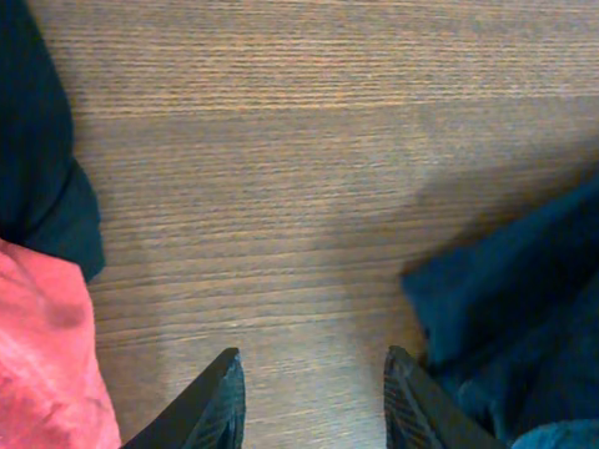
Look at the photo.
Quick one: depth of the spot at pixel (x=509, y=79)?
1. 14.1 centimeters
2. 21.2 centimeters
2
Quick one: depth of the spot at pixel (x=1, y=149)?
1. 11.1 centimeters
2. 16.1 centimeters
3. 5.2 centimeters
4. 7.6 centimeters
2
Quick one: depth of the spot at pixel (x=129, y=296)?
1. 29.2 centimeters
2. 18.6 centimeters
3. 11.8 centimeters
2
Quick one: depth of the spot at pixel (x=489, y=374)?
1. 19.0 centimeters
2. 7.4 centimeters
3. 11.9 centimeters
1
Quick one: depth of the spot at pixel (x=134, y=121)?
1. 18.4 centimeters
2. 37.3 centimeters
1
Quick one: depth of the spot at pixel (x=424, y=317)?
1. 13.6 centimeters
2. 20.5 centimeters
2
